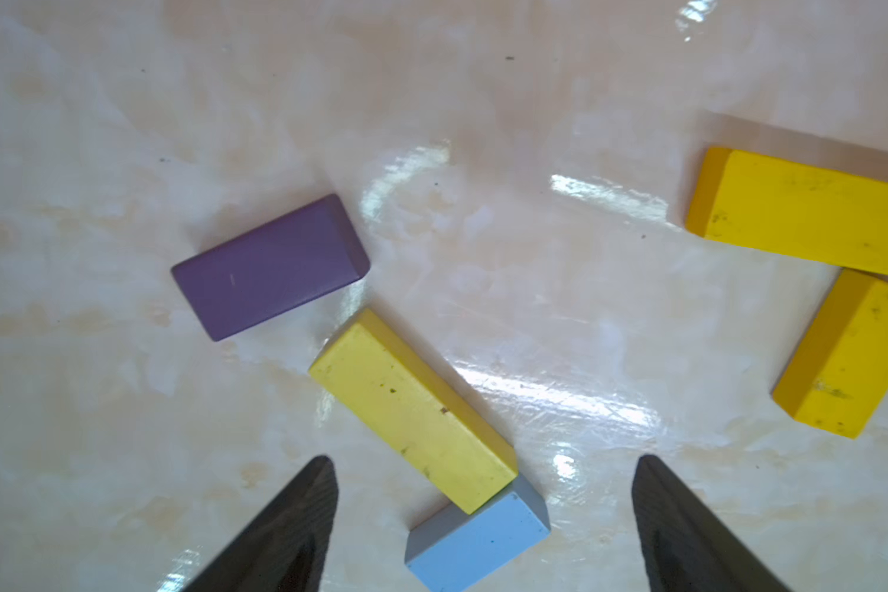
The straight-line distance between the gripper tips and the purple block @ x=296, y=257 is 0.092m.
In this image, the long yellow wooden block @ x=871, y=321 sits on the gripper's right.
In camera coordinates, the long yellow wooden block @ x=871, y=321 has a depth of 0.147m.
